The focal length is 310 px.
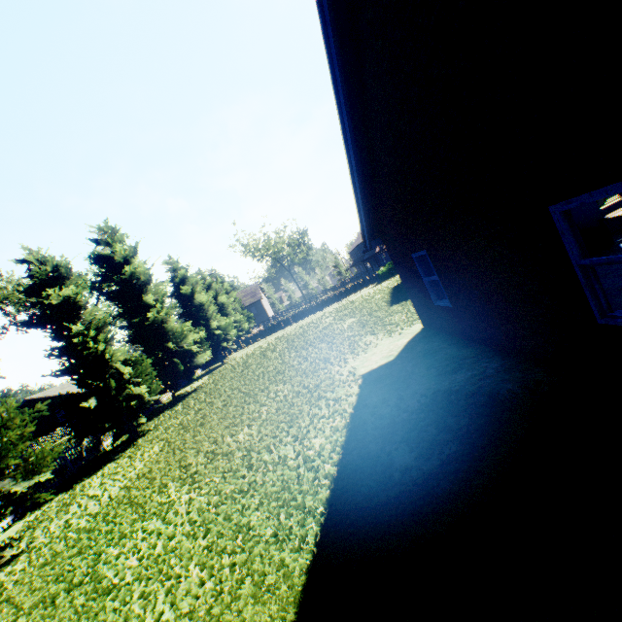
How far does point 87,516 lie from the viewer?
28.1 ft

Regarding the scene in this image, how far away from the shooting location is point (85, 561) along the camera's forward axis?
6098 millimetres

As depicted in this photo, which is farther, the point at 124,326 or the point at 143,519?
the point at 124,326

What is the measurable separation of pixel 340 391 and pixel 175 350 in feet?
61.3

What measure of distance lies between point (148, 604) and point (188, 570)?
54cm

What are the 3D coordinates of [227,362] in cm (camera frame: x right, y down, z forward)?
(-834, 512, 3122)

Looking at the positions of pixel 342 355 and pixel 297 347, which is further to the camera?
pixel 297 347

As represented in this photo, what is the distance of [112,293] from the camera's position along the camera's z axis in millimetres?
21156

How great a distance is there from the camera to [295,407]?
8828mm

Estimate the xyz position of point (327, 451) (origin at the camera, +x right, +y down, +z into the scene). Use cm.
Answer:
(30, 262, 579)

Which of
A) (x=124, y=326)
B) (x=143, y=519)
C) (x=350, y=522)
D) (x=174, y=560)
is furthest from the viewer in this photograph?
(x=124, y=326)

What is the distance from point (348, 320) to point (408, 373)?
41.0 ft

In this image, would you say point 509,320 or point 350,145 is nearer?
point 509,320

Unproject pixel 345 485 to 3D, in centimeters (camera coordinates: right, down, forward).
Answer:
(52, 261, 464)

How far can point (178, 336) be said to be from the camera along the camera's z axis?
22062 millimetres

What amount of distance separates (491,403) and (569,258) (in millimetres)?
2359

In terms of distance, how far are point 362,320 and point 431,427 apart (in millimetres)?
12238

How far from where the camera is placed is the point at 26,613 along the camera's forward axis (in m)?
5.34

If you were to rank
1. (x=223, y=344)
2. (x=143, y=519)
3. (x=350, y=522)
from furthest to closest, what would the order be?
(x=223, y=344) > (x=143, y=519) > (x=350, y=522)

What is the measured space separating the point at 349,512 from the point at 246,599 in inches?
58.4

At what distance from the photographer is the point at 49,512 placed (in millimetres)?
10688

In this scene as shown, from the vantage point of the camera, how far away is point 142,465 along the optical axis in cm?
1083

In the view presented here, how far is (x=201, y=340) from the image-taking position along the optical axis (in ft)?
76.6
